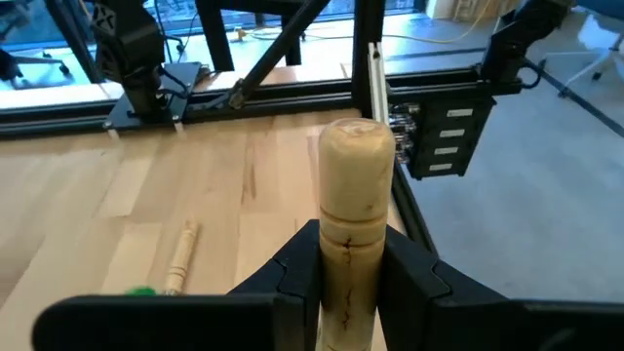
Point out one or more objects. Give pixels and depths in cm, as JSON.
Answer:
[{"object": "wooden tool handle", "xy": [356, 224], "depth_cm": 7.3}]

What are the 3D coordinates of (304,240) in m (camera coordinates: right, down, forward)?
(-0.003, 0.017, 0.086)

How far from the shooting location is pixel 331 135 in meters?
0.068

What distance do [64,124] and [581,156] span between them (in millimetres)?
2080

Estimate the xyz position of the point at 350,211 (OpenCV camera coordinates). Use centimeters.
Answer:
(0.8, 0.7, 7.1)

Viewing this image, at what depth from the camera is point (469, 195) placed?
4.678 feet

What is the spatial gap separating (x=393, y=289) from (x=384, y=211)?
0.019m

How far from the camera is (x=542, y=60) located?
7.422 ft

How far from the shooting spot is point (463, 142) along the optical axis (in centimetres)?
60.4

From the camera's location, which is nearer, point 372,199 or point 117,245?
point 372,199

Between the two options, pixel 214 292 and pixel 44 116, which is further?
pixel 44 116

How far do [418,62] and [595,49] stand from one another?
1.196m

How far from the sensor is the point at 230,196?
1.358ft

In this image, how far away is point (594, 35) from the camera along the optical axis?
7.202 feet

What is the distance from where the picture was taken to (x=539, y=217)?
1.323m

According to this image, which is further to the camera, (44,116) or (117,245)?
(44,116)

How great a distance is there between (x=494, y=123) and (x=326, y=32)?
176.8 centimetres

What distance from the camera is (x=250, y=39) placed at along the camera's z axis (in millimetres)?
2913
